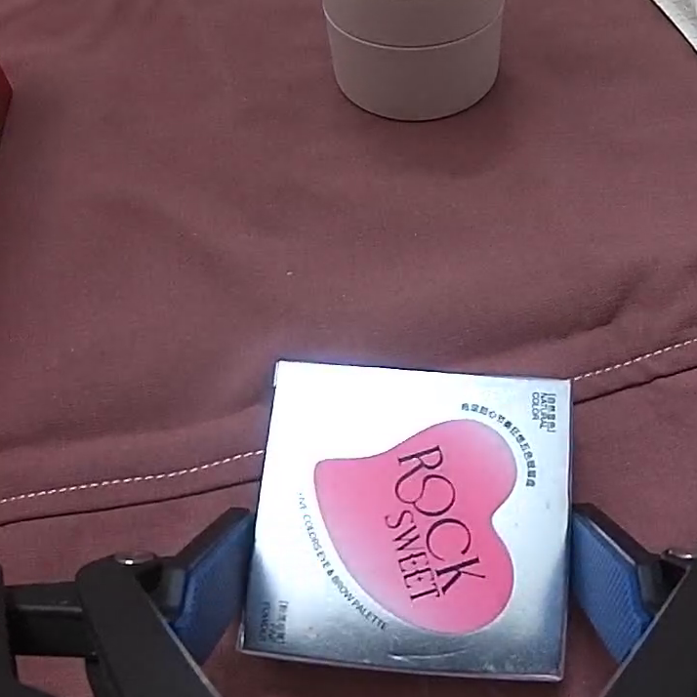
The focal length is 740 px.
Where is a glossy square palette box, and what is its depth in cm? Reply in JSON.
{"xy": [416, 498], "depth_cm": 14.9}
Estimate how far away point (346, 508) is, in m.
0.148
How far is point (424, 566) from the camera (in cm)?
14.1
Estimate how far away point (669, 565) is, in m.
0.104
